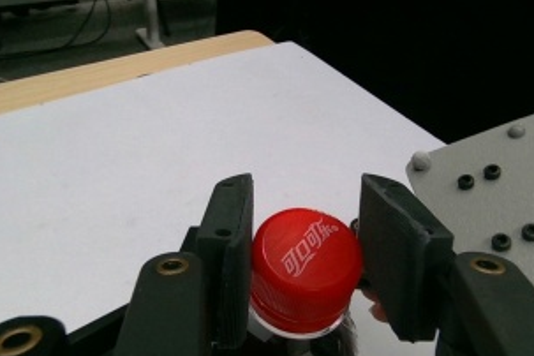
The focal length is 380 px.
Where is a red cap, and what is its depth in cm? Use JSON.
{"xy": [307, 261], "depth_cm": 10.0}
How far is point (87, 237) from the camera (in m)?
0.334
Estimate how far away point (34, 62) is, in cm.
147.2
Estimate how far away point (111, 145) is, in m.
0.413
